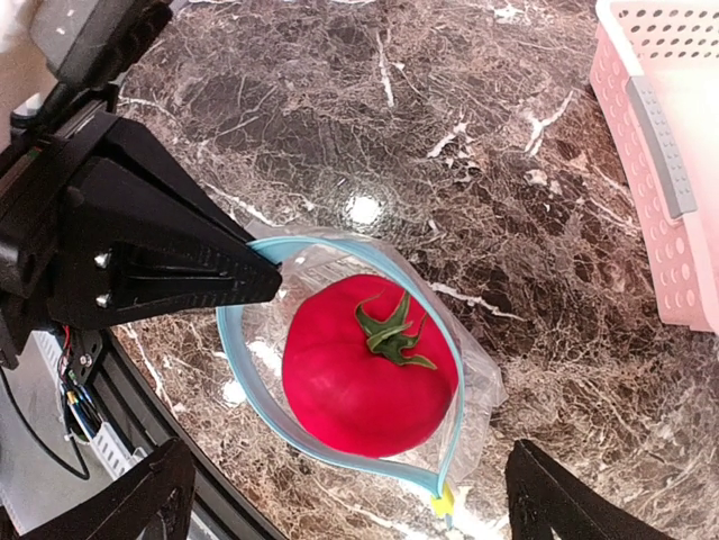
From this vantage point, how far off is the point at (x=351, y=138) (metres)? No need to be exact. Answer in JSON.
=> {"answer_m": 0.29}
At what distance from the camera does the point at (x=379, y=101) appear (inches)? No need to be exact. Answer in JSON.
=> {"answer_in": 11}
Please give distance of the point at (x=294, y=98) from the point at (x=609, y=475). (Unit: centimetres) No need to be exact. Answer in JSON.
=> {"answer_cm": 38}
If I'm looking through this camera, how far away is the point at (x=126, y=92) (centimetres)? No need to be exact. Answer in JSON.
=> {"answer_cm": 40}
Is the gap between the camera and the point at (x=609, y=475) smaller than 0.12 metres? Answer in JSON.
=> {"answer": false}
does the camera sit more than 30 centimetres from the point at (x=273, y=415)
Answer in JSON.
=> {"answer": false}
